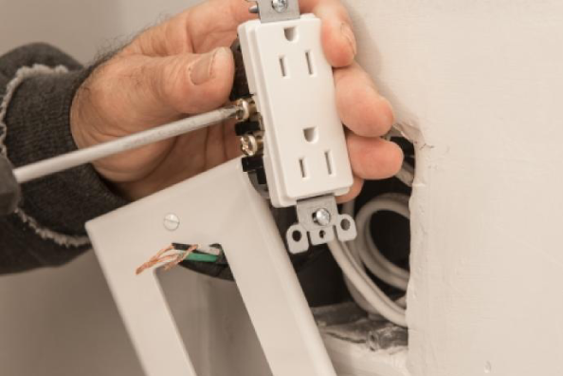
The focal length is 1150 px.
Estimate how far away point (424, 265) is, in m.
0.454
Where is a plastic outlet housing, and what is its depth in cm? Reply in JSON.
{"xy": [295, 109], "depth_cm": 42.8}
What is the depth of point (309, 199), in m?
0.436
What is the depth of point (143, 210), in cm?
48.0
